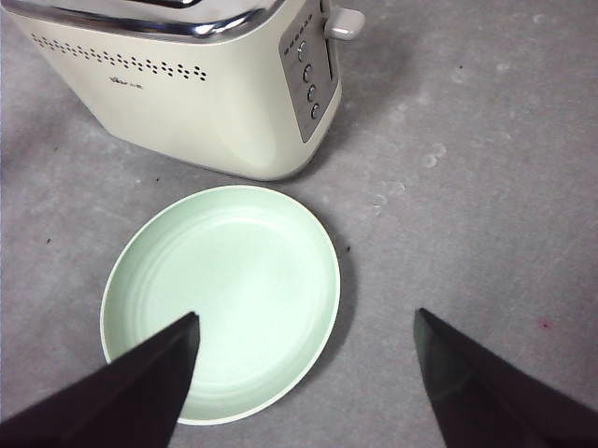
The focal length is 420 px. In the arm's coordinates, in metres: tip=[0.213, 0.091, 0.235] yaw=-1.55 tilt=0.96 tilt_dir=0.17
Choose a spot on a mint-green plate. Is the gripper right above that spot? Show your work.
Mint-green plate: at (239, 256)
Where the gripper would land: (367, 427)
Offset right in the picture ≈ -0.103 m
Offset up in the picture ≈ 0.139 m
Picture right, in the arm's axes = (cos(yaw), sin(yaw)) = (cos(-1.55), sin(-1.55)) = (0.021, -1.000)
Picture up, in the arm's axes = (-sin(yaw), cos(yaw)) = (1.000, 0.021)
Move = offset right × picture right + offset up × picture up = -0.103 × (0.021, -1.000) + 0.139 × (1.000, 0.021) = (0.137, 0.106) m
New position = tip + move = (0.213, 0.091) + (0.137, 0.106) = (0.350, 0.197) m
Distance to move = √(0.137² + 0.106²) = 0.173 m
Lined up (within 0.02 m)? 0.173 ≥ 0.02, so no
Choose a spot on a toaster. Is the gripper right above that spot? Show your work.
Toaster: at (217, 84)
Where the gripper would land: (367, 427)
Offset right in the picture ≈ -0.078 m
Offset up in the picture ≈ 0.198 m
Picture right, in the arm's axes = (cos(yaw), sin(yaw)) = (cos(-1.55), sin(-1.55)) = (0.021, -1.000)
Picture up, in the arm's axes = (-sin(yaw), cos(yaw)) = (1.000, 0.021)
Move = offset right × picture right + offset up × picture up = -0.078 × (0.021, -1.000) + 0.198 × (1.000, 0.021) = (0.196, 0.082) m
New position = tip + move = (0.213, 0.091) + (0.196, 0.082) = (0.409, 0.173) m
Distance to move = √(0.196² + 0.082²) = 0.212 m
Lined up (within 0.02 m)? 0.212 ≥ 0.02, so no
